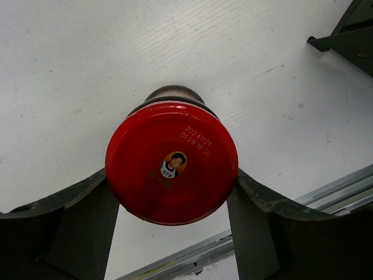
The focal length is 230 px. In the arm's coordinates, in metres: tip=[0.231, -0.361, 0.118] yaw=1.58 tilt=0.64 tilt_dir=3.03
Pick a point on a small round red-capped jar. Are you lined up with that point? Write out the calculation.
Small round red-capped jar: at (172, 169)
Spot straight below the gripper: (173, 167)
Error right in the picture ≈ -0.002 m
Error up in the picture ≈ 0.013 m
Picture right, in the arm's axes = (cos(yaw), sin(yaw)) = (cos(1.58), sin(1.58)) = (-0.009, 1.000)
Picture up, in the arm's axes = (-sin(yaw), cos(yaw)) = (-1.000, -0.009)
Move = error right · picture right + error up · picture up = -0.002 · (-0.009, 1.000) + 0.013 · (-1.000, -0.009) = (-0.013, -0.002) m
Target = tip + move = (0.231, -0.361) + (-0.013, -0.002) = (0.218, -0.363) m
Length of the move = √((-0.013)² + (-0.002)²) = 0.013 m
Lined up (within 0.02 m)? 0.013 < 0.02, so yes
